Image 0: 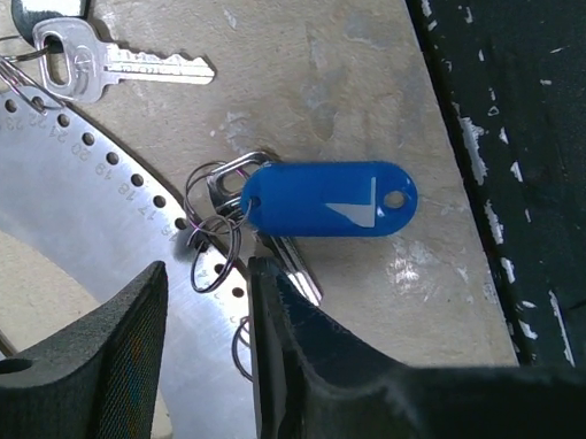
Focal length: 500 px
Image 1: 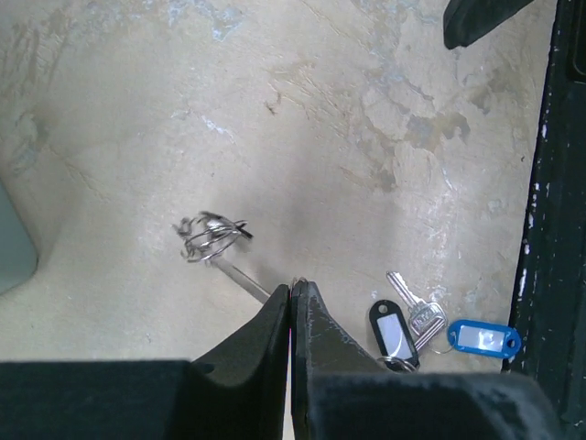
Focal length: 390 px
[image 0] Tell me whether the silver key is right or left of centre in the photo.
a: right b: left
b

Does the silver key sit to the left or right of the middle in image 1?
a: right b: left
a

